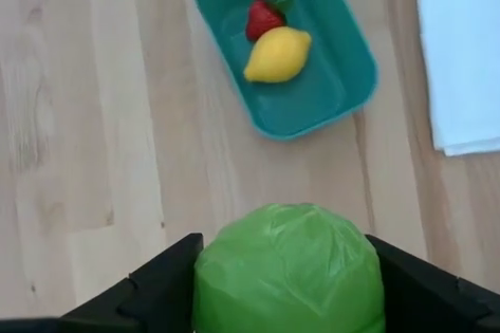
Towing the round green fruit at pixel <290, 285> and the small red fruit at pixel <262, 19> away from the lens together, is the round green fruit at pixel <290, 285> the trailing one?
Answer:
yes
In top-left-origin pixel coordinates, would checking whether the y of the round green fruit at pixel <290, 285> is below the y of the yellow lemon numerically return true?
Answer:
no
Does the yellow lemon miss out on being the more distant of it and the round green fruit at pixel <290, 285> from the lens?
Answer:
no
If the camera pans steadily, which direction, right or left, makes the tub at pixel <337, 95> drop out of view soonest?
Answer:
left
